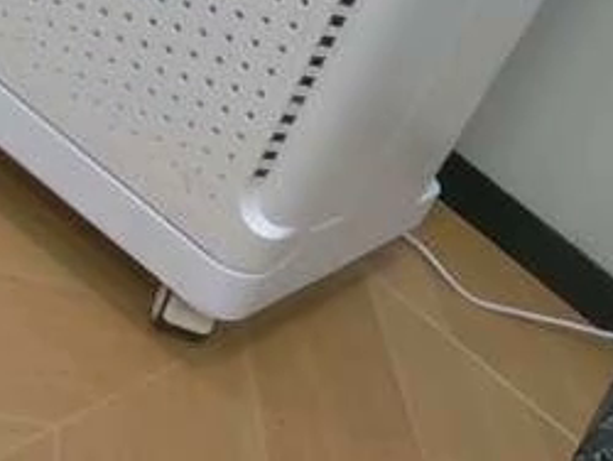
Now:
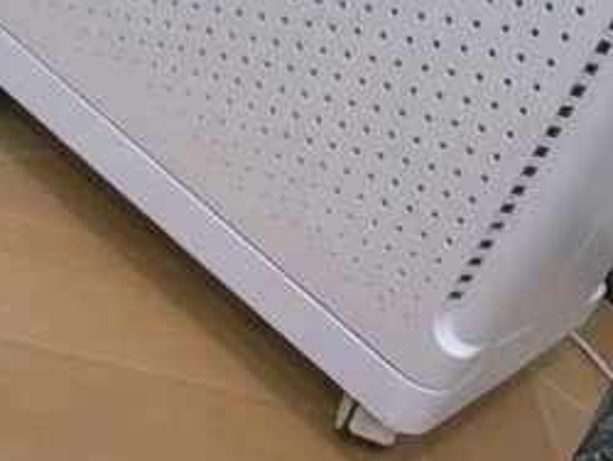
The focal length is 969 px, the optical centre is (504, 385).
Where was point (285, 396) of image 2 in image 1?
[98, 287]
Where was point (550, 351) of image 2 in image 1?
[383, 251]
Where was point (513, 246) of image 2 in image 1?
[317, 121]
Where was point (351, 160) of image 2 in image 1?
[148, 32]
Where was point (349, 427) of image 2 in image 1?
[164, 316]
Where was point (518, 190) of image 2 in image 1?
[316, 62]
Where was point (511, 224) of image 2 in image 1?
[312, 97]
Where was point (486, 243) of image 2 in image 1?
[288, 118]
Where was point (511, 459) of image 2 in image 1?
[340, 355]
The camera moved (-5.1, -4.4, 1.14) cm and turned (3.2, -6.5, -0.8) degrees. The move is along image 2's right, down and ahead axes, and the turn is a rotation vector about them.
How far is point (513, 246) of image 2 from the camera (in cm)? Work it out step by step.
Same point in image 1: (317, 121)
Lens distortion: small
Corrected for the turn = (317, 121) rotated by (-3.2, 6.5, 0.8) degrees = (434, 180)
Parallax in x = 434 - 513 = -79 px
Pixels from centre = 434 - 504 = -70 px
Depth = (focal length × move right - pixels from centre × move ahead) / parallax = (969 × (-5.1) - (-70) × 1.14) / (-79) = (-4941.9 - (-79.8)) / (-79) = -4862.1 / (-79) = 61.5 cm
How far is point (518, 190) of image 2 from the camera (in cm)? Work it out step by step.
Same point in image 1: (316, 62)
Lens distortion: small
Corrected for the turn = (316, 62) rotated by (-3.2, 6.5, 0.8) degrees = (434, 124)
Parallax in x = 434 - 518 = -84 px
Pixels from centre = 434 - 504 = -70 px
Depth = (focal length × move right - pixels from centre × move ahead) / parallax = (969 × (-5.1) - (-70) × 1.14) / (-84) = (-4941.9 - (-79.8)) / (-84) = -4862.1 / (-84) = 57.9 cm
